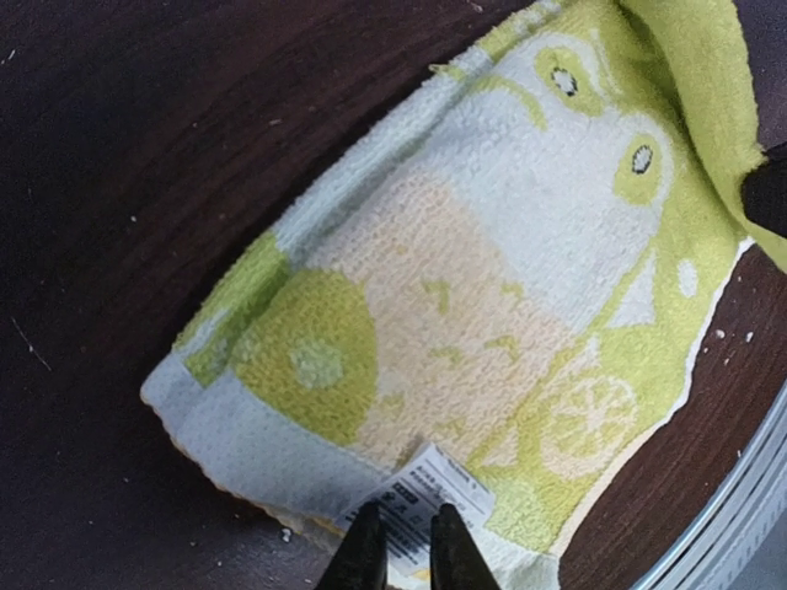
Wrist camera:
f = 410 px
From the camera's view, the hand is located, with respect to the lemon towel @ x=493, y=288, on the left.
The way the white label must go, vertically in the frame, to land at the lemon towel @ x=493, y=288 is up.
